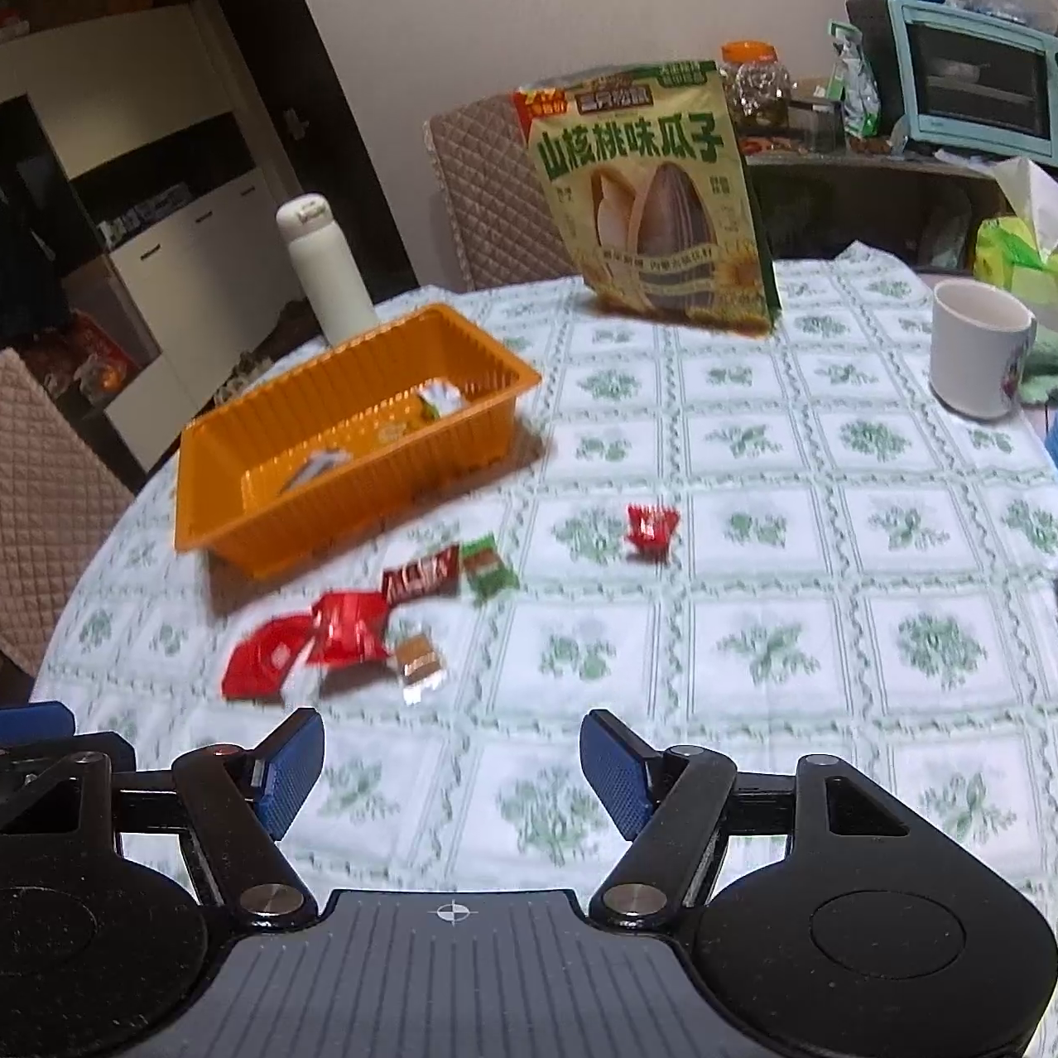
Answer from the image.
In a mirrored, selfie-style preview of this shot, which way from the green packet at column 488, row 573 is the white bottle at column 318, row 244: right or left?
A) left
B) right
B)
If someone looks at this photo as it is, which side, right or left, should they search for the orange tray at column 239, row 457?
A) left
B) right
A)
Suppose a life-size photo of the red candy at column 350, row 622 is scaled to the real-world size of the orange tray at column 239, row 457. Does it get reduced?
A) no
B) yes
A)
Suppose a life-size photo of the large sunflower-seed bag at column 635, row 151 is scaled to the real-world size of the red candy at column 350, row 622. Does it get enlarged?
A) yes
B) no
B)
